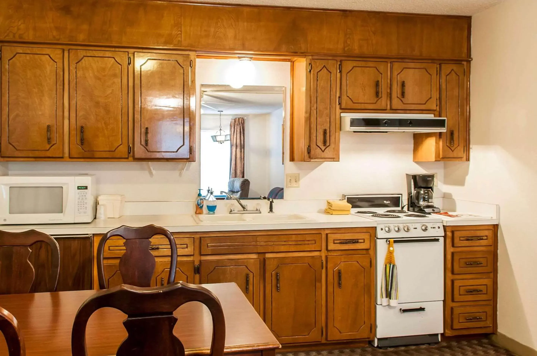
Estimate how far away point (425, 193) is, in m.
4.090
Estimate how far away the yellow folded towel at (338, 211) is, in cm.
385.0
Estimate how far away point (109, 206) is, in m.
3.514
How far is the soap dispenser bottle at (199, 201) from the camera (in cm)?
380.5
